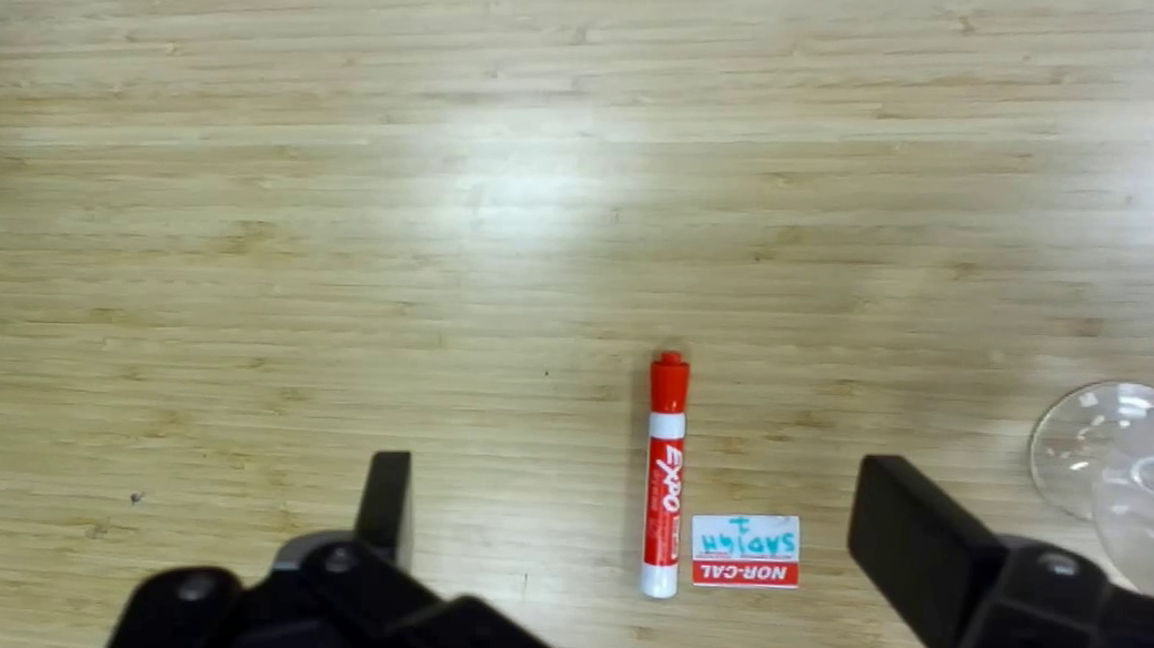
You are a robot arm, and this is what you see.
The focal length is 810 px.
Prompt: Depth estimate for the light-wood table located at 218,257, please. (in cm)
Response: Roughly 42.4 cm.

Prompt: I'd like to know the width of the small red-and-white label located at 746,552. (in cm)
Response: About 5.2 cm.

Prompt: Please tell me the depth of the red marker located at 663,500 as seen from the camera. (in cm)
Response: 38.9 cm.

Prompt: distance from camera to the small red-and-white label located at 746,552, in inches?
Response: Approximately 16.0 in.

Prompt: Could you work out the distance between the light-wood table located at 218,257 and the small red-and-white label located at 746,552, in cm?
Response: Looks like 30.9 cm.

